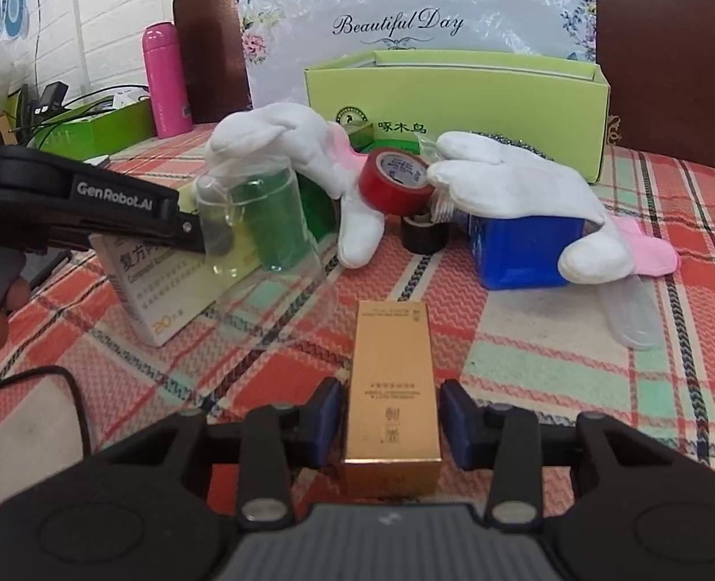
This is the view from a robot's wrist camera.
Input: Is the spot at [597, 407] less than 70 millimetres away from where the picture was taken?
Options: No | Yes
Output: No
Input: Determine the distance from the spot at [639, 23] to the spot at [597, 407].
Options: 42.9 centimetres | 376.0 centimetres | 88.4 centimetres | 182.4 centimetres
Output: 42.9 centimetres
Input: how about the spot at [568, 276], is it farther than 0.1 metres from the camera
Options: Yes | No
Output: Yes
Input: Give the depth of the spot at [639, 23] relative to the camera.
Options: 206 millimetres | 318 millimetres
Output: 318 millimetres
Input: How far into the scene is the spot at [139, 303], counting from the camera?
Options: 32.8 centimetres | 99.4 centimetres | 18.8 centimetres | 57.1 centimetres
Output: 18.8 centimetres
